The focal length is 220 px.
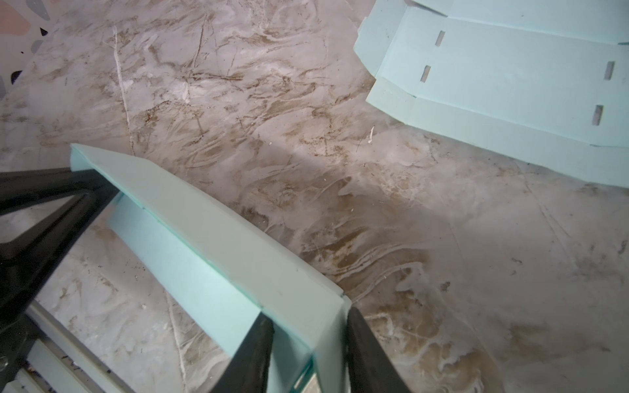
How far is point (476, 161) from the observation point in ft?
0.66

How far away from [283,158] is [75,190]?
0.16 m

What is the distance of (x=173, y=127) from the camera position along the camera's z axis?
287 millimetres

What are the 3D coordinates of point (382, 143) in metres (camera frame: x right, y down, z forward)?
(0.074, -0.048, 0.224)

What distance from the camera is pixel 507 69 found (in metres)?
0.22

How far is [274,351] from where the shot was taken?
84 mm

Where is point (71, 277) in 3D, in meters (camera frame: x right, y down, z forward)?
(-0.280, 0.093, 0.261)

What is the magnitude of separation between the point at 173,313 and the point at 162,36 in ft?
1.20

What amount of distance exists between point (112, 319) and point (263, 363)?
0.26 m

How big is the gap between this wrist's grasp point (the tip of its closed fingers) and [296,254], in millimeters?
120

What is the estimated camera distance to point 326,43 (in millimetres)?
271

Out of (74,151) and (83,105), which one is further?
(83,105)

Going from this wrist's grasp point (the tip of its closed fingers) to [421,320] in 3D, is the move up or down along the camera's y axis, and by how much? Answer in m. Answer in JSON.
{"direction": "down", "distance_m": 0.046}

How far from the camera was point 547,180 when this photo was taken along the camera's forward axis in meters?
0.19

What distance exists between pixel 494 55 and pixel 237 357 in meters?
0.31

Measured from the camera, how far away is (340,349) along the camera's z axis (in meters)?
0.09

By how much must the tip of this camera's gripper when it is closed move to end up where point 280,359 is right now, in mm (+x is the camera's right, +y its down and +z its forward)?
(-10, 7, -12)

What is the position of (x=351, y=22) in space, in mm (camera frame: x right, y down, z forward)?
(52, -197, 272)

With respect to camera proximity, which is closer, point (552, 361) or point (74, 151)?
point (74, 151)

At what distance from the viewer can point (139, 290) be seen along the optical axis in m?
0.24

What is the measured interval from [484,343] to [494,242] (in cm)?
7.3

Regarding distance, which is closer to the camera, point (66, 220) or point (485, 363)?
point (66, 220)

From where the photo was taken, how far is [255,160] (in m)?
0.25

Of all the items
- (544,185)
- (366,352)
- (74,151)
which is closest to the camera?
(366,352)

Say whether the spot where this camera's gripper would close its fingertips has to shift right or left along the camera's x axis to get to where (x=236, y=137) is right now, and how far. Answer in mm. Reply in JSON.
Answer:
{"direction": "left", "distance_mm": 85}

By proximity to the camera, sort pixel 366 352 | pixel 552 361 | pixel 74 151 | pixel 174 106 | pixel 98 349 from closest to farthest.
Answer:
pixel 366 352
pixel 74 151
pixel 552 361
pixel 98 349
pixel 174 106

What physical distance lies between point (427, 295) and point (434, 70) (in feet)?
0.68
